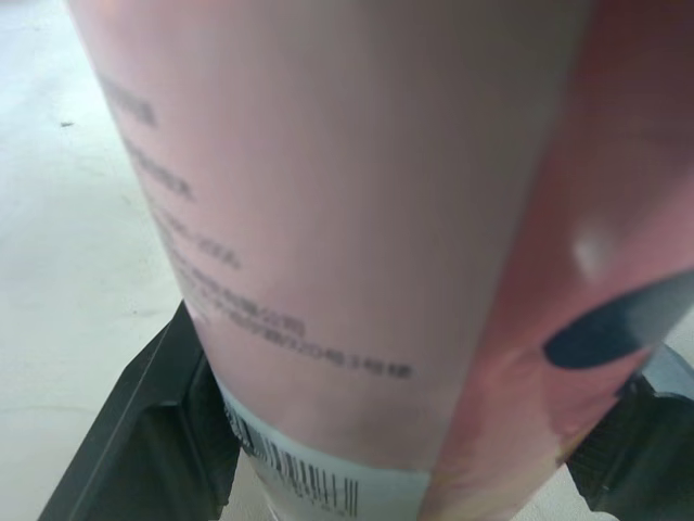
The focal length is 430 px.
Would you say the spot at pixel (396, 105) sits under 0.66 inches away from the camera? Answer yes or no.

no

Which is the far one, the spot at pixel (409, 104) or the spot at pixel (202, 448)?

spot at pixel (202, 448)

Camera-to-spot at pixel (567, 187) range in inches? Just the number.

1.5

